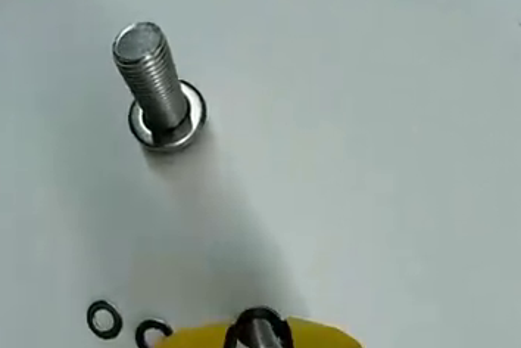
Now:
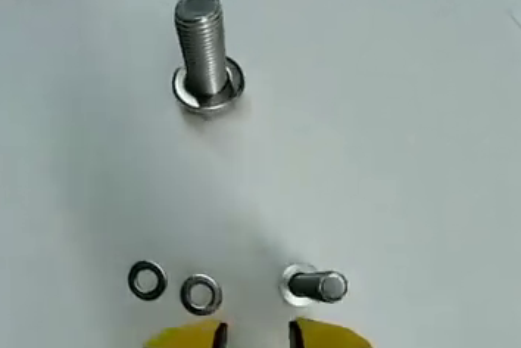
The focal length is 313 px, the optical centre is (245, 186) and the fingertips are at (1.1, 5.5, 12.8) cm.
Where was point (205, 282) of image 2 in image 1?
[158, 326]
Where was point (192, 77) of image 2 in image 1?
[148, 113]
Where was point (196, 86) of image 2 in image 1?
[154, 121]
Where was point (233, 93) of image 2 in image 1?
[192, 128]
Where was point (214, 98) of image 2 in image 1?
[174, 132]
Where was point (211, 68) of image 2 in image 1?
[166, 104]
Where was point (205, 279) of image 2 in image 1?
[158, 323]
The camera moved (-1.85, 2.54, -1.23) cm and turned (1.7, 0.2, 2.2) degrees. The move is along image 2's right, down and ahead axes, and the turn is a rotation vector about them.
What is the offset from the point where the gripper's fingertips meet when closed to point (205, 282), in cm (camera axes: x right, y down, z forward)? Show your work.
Same point in image 1: (158, 326)
Lens distortion: too large to triangulate
Estimated depth ≈ 14.0 cm
Right of the camera ≈ -1.9 cm
Down from the camera ≈ 4.4 cm
From the fingertips = (right, down, depth) - fingertips = (-1.9, 4.4, 14.0) - (1.1, 5.5, 12.8) = (-3.0, -1.1, 1.2) cm
Between the fingers? maybe
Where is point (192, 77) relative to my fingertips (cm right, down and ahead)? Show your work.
Same point in image 1: (148, 113)
Lens distortion: small
Without the rotation = (148, 113) rotated by (-1.7, -0.2, -2.2) degrees = (145, 126)
Shift in y = 126 - 77 = 49 px
Pixels from centre = 126 - 186 = -60 px
Depth = (focal length × move down - pixels from centre × move ahead) / shift = (313 × 2.54 - (-60) × (-1.23)) / 49 = (795.02 - 73.8) / 49 = 721.22 / 49 = 14.7 cm
Right of the camera ≈ -2.7 cm
Down from the camera ≈ -5.4 cm
From the fingertips = (right, down, depth) - fingertips = (-2.7, -5.4, 14.7) - (1.1, 5.5, 12.8) = (-3.8, -10.9, 1.9) cm
Between the fingers? no
